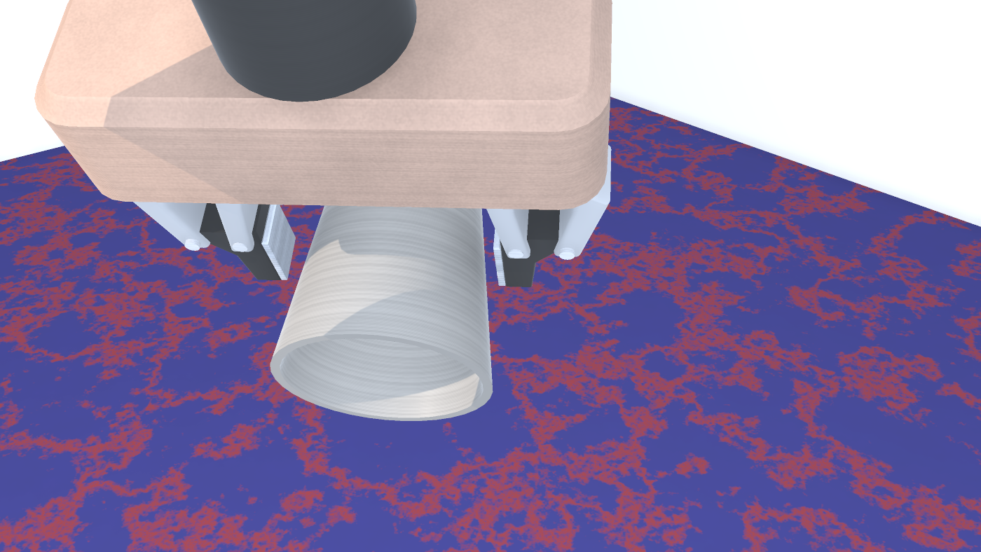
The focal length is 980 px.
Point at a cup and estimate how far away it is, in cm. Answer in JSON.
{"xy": [394, 300], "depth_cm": 28.3}
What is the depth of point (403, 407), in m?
0.334
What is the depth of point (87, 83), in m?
0.224
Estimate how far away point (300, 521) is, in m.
1.780
